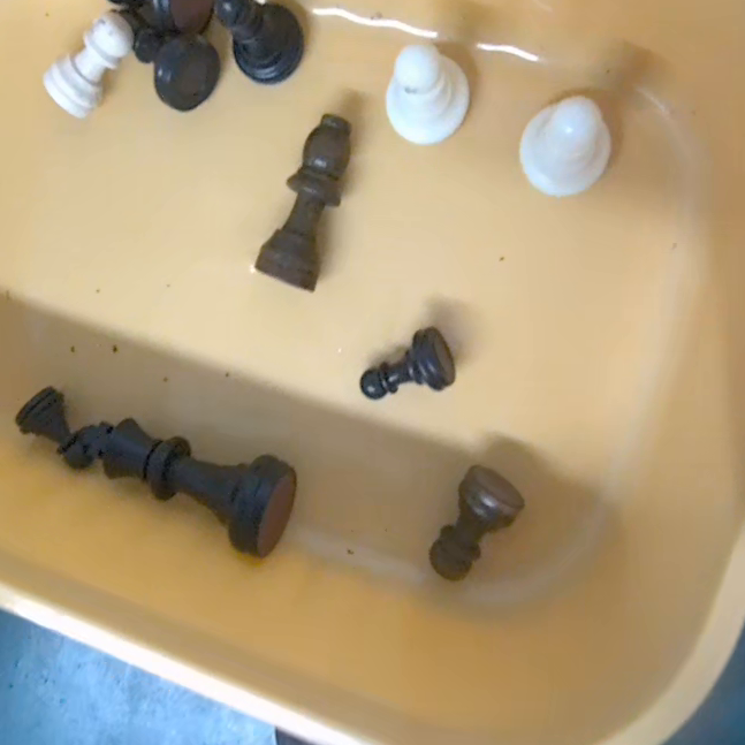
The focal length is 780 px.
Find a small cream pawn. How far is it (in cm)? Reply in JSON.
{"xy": [73, 76], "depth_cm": 22.0}
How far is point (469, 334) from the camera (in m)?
0.209
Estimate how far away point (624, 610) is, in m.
0.170
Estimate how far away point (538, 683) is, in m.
0.171
